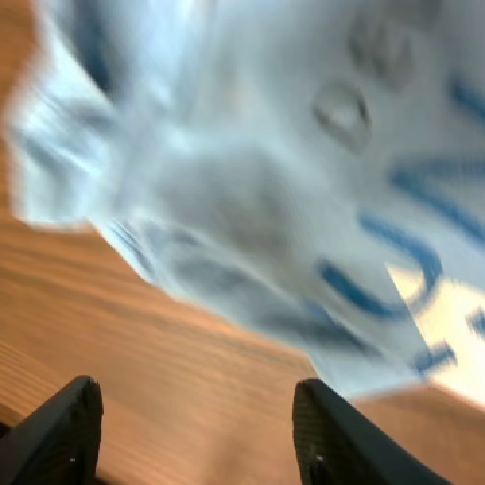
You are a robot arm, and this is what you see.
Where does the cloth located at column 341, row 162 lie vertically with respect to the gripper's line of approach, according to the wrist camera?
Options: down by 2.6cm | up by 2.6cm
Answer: up by 2.6cm
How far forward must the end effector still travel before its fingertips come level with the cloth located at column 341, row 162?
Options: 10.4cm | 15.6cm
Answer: 10.4cm
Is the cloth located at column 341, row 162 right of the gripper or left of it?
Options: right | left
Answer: right
